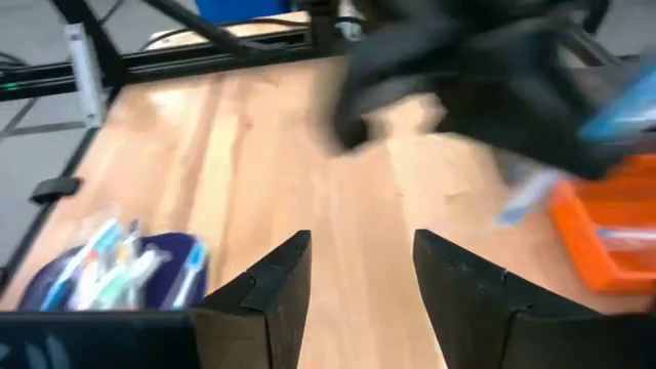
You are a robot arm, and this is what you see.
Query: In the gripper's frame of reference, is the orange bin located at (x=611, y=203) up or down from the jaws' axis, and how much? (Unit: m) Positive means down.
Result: 0.073
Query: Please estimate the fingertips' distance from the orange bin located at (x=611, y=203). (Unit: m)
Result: 0.338
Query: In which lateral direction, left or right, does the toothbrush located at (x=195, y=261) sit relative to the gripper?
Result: left
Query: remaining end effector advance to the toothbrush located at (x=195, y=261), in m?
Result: 0.180
